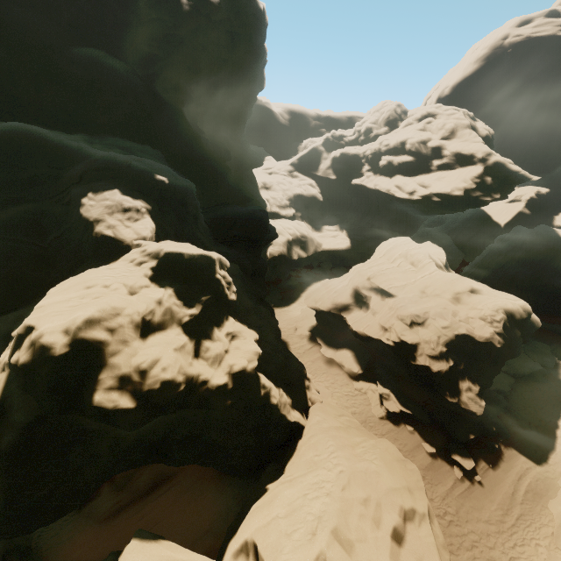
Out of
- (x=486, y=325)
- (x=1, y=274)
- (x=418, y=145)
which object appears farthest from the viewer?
(x=418, y=145)

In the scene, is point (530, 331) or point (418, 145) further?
point (418, 145)

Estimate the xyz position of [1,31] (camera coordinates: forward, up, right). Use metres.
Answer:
(19.03, 16.92, -18.94)

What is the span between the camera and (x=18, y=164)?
16250 millimetres

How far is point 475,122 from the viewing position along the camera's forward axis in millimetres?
44375

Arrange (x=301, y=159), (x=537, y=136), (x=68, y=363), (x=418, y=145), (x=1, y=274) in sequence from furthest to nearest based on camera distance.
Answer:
(x=537, y=136), (x=301, y=159), (x=418, y=145), (x=1, y=274), (x=68, y=363)

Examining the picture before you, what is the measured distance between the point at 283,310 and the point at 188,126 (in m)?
20.7

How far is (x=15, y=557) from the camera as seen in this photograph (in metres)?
11.7

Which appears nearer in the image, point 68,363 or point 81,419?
point 68,363

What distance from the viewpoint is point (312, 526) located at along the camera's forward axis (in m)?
8.27

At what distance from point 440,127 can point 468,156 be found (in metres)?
8.82

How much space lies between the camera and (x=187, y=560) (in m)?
7.16

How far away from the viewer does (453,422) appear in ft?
56.2

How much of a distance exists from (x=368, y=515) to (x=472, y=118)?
57.1m

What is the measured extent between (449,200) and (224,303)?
3289 centimetres

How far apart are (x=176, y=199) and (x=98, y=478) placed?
14397mm

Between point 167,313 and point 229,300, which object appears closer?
point 167,313

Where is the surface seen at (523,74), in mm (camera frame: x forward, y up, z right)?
(66125, 48664, 57343)

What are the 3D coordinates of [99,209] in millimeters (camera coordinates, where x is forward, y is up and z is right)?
(14445, 3634, -9322)

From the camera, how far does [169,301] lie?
424 inches

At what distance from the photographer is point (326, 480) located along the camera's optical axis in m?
9.69

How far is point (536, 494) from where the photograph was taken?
1474 centimetres

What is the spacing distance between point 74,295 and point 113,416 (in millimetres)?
4319
